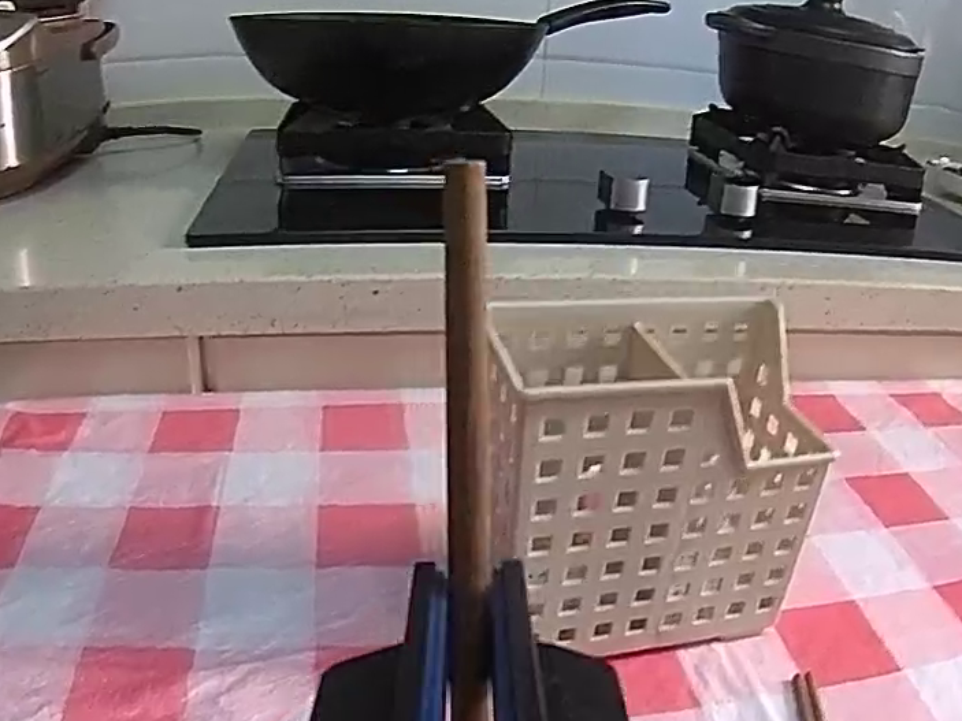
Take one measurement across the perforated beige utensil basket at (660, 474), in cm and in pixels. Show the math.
Physical size ≈ 16.0 cm
Edges: (657, 302), (666, 646)
Apparent size = √((666 − 657)² + (646 − 302)²) = 344 px
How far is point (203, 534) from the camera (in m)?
0.45
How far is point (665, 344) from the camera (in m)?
0.39
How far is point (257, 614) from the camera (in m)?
0.39
